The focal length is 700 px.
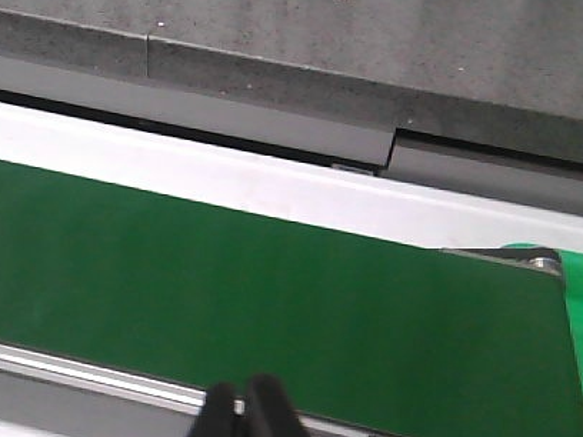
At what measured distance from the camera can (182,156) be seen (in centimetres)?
63.5

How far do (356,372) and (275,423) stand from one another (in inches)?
11.46

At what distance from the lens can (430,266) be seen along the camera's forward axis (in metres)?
0.45

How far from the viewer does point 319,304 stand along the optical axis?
0.41 metres

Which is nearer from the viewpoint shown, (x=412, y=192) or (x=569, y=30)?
(x=412, y=192)

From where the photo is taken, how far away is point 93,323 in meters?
0.38

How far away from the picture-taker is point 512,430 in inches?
14.29

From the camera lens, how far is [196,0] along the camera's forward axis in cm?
67.5

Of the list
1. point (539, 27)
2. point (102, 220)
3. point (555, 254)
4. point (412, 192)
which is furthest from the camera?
point (539, 27)

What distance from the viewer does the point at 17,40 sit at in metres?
0.62

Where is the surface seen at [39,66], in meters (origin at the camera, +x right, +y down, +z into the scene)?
(-0.230, -0.139, 0.635)

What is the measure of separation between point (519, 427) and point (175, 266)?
208 millimetres

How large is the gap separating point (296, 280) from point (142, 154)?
0.864ft

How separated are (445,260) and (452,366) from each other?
87 millimetres

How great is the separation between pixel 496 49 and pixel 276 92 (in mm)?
213

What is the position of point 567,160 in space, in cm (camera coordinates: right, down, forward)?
(23.4, -4.9, 62.6)

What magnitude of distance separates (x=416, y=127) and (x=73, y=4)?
1.061 feet

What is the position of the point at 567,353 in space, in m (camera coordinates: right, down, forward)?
(0.156, 0.077, 0.412)

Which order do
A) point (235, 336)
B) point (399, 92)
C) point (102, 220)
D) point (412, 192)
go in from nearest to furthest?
point (235, 336)
point (102, 220)
point (399, 92)
point (412, 192)

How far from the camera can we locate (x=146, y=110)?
649 millimetres

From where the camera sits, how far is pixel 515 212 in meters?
0.64

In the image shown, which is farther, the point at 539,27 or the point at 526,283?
the point at 539,27

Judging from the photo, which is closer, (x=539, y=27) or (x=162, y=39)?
(x=162, y=39)
